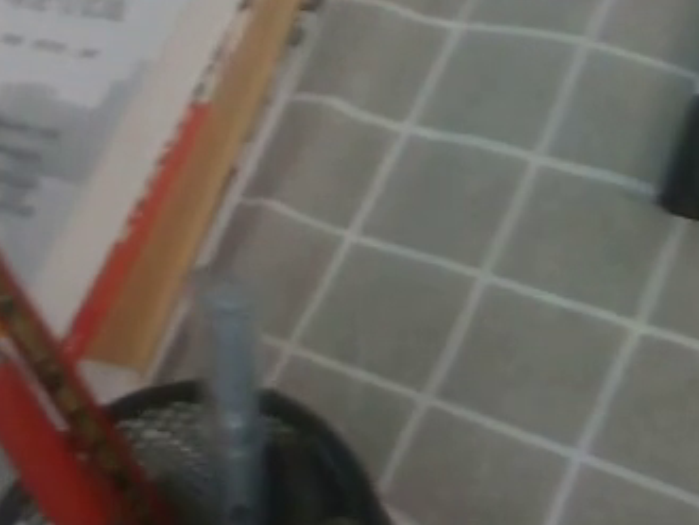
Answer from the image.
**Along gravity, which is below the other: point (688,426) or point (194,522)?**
It's point (688,426).

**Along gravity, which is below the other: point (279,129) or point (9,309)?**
It's point (279,129).

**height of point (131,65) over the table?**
It's 4.2cm up.

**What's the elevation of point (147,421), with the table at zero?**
Its height is 9.2cm.

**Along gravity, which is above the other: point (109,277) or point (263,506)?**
It's point (263,506).

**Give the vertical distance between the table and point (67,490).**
It's 10.1cm up.

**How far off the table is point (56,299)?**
It's 3.5cm up.

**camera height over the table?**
It's 29.2cm up.

